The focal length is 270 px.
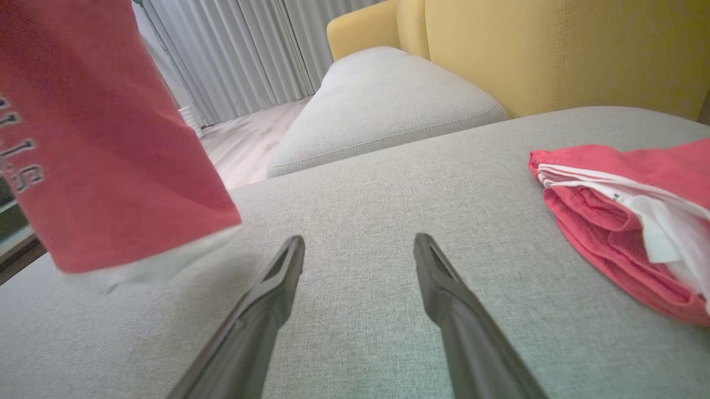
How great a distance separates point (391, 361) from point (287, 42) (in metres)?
3.812

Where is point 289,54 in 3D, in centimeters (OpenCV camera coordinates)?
(-78.6, -200.0, 323.6)

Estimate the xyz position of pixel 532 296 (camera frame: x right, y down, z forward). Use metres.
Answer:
(0.103, 0.044, 0.157)

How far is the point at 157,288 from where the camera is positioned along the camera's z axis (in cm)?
25.6

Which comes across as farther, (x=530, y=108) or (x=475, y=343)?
(x=530, y=108)

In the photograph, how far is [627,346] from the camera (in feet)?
0.411

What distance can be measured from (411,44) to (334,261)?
1883 millimetres

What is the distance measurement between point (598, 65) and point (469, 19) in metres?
0.436

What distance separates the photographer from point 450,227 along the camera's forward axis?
217mm

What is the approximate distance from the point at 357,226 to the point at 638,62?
0.562 metres

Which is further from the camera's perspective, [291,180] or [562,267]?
[291,180]

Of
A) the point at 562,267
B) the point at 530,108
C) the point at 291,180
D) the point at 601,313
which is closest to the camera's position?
the point at 601,313

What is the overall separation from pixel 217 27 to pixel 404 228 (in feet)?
13.212

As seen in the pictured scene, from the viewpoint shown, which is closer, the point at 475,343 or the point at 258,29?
the point at 475,343

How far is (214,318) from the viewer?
206mm

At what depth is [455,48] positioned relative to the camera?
91.0 centimetres

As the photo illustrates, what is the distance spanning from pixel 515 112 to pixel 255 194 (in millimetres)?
563

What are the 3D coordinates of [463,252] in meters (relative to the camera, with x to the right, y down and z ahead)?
(0.077, 0.022, 0.194)

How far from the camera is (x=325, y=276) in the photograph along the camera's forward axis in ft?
0.686

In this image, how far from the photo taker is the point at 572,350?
0.430ft

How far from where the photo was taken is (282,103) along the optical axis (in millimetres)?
3550

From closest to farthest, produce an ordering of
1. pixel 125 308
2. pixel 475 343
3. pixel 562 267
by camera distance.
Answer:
pixel 475 343 → pixel 562 267 → pixel 125 308

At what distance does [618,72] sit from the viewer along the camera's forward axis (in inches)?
16.98
